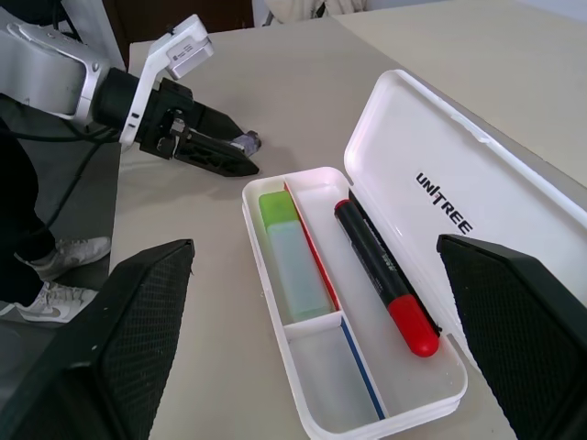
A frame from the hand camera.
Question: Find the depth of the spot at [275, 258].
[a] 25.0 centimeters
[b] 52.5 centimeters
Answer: [a]

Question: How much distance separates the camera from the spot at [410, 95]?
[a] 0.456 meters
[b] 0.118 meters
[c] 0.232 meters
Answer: [c]

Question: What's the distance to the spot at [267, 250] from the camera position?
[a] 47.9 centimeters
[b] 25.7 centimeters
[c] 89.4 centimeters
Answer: [b]

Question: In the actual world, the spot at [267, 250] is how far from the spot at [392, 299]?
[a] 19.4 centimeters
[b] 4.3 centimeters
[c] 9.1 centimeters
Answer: [c]

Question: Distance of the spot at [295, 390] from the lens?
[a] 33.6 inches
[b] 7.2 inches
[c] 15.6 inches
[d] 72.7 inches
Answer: [b]

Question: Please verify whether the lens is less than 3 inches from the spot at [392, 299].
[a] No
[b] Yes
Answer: [a]

